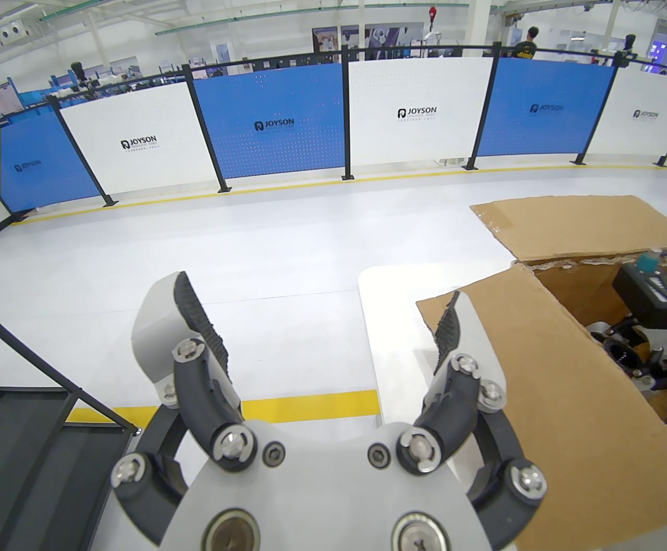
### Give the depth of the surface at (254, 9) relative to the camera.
21.4 ft

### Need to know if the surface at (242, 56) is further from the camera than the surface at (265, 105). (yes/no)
yes

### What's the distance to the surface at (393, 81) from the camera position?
7.2 ft

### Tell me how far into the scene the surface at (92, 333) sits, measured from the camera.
4.3 ft

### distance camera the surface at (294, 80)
7.1 ft

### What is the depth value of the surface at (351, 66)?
6.9 ft

